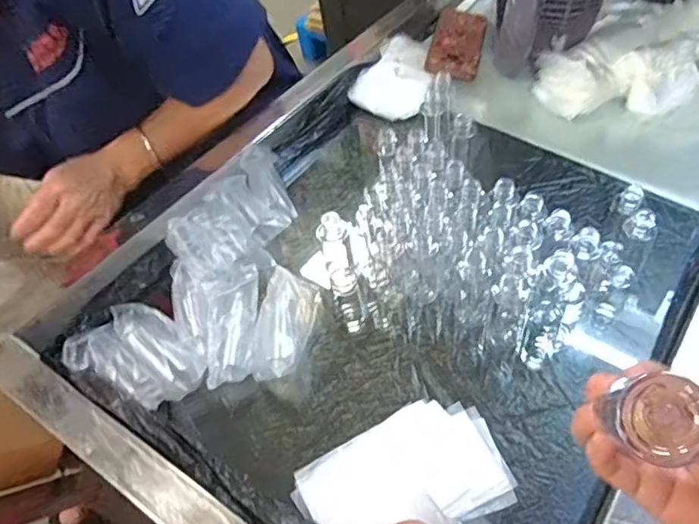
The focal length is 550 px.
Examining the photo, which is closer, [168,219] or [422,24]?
[168,219]

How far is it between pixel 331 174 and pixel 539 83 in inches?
12.46

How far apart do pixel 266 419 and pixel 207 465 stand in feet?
0.230

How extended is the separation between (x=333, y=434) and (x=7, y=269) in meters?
0.411

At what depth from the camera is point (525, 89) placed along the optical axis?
0.777 metres

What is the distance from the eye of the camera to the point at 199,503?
417 mm

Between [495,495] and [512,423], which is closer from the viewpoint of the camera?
[495,495]

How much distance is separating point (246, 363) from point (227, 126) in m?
0.328

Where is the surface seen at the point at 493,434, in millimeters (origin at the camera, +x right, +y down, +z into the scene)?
(129, 155, 467)

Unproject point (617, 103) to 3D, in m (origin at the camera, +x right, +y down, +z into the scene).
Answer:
(0.368, -0.215, 0.727)

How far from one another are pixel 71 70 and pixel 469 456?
21.85 inches

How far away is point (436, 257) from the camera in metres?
0.561

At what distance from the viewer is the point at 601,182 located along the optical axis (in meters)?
0.652

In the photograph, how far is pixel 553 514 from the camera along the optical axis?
1.355 feet

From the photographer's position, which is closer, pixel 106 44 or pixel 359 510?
pixel 359 510

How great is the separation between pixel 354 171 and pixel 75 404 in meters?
0.420

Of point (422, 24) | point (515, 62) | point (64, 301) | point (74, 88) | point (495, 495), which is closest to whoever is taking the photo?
point (495, 495)

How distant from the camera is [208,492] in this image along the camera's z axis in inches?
16.82

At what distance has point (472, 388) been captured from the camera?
50.1 cm

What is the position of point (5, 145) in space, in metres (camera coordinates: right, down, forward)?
(-0.408, -0.136, 0.724)

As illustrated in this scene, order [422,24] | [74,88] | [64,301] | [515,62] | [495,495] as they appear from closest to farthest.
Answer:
1. [495,495]
2. [64,301]
3. [74,88]
4. [515,62]
5. [422,24]

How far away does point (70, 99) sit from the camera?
657 mm

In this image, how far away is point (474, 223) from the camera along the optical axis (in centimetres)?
54.7
